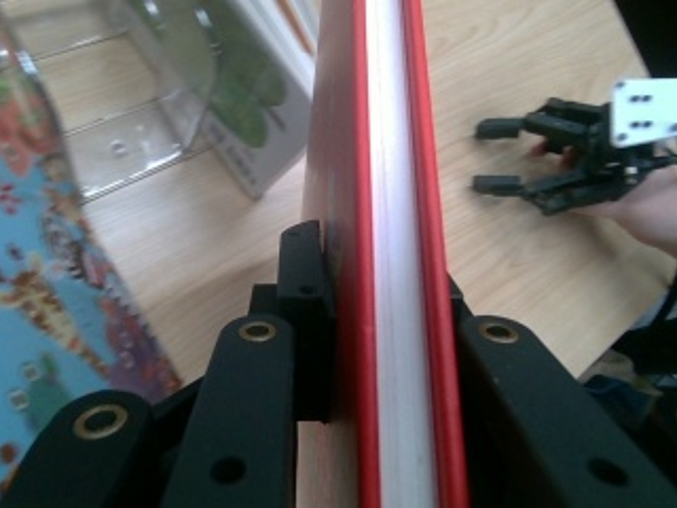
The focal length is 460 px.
Question: Judging by depth only, is the spot at pixel (479, 212) nearer to the viewer than the red book @ (383, 159)?
Answer: No

Question: i need the depth for the spot at pixel (212, 382)
Answer: 0.063 m

Question: What depth does the camera see the spot at pixel (174, 255) at?
Answer: 0.310 m

Question: What's the difference between how far the spot at pixel (532, 252) is and how far the spot at pixel (183, 49) is from the camera?
Answer: 0.216 m

Question: The spot at pixel (216, 231) closer than the spot at pixel (259, 329)?
Answer: No

Question: how far the spot at pixel (259, 329) from the red book @ (383, 159)
Answer: 0.035 m

